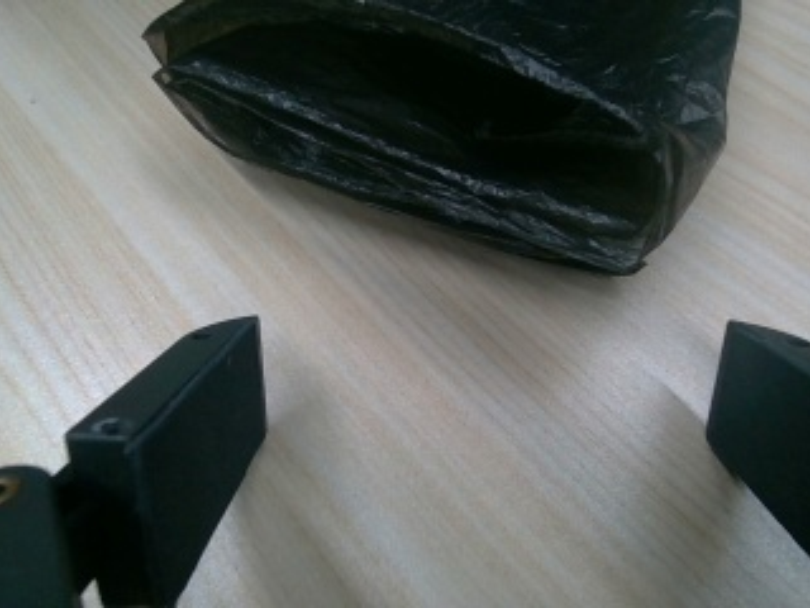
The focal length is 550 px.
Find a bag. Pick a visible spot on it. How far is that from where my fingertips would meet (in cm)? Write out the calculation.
Where the fingertips would meet: at (475, 336), depth ≈ 11.2 cm
Bag: at (454, 115), depth ≈ 10.5 cm
Ahead = object depth - fingertip depth = 10.5 - 11.2 = -0.7 cm
Right of the fingertips ≈ -0.5 cm
Down from the fingertips ≈ -4.3 cm
Straight-line distance = sqrt(ahead^2 + right^2 + down^2) = sqrt((-0.7)^2 + (-0.5)^2 + (-4.3)^2) = 4.4 cm
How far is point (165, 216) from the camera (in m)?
0.13
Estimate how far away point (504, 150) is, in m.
0.10
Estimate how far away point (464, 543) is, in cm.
9.5
